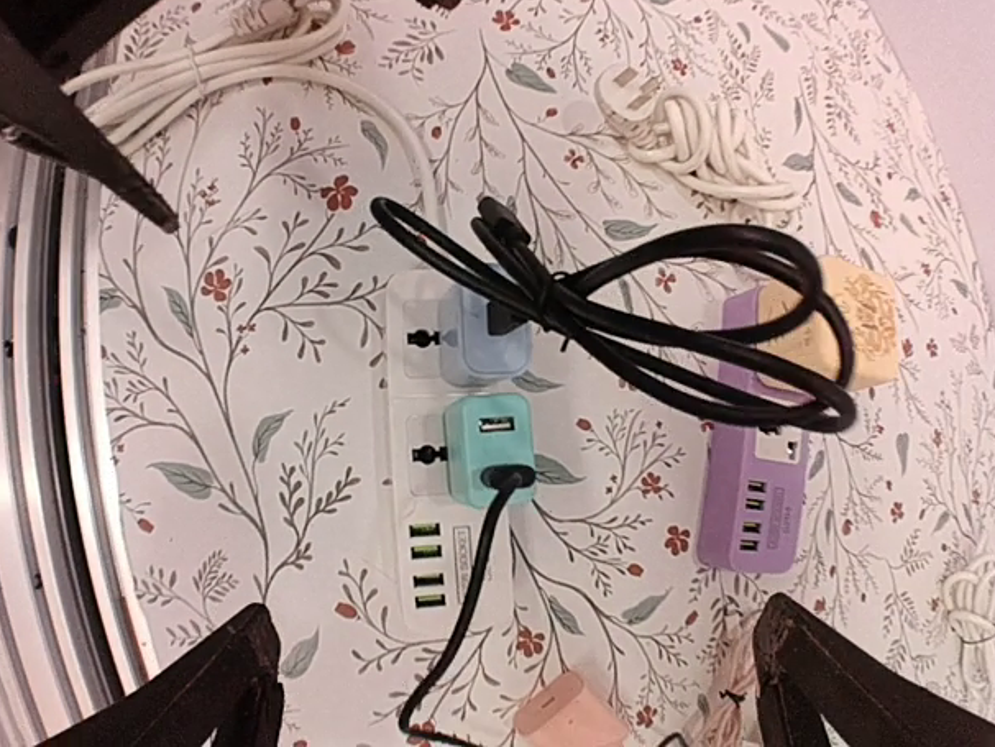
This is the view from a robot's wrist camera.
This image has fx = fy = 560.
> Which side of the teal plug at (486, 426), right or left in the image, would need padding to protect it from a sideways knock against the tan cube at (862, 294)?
right
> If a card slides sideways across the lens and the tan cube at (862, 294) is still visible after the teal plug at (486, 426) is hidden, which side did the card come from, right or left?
left
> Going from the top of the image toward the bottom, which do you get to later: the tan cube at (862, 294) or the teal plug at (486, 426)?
the teal plug
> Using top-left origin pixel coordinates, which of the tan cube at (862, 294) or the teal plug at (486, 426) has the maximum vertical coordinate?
the teal plug
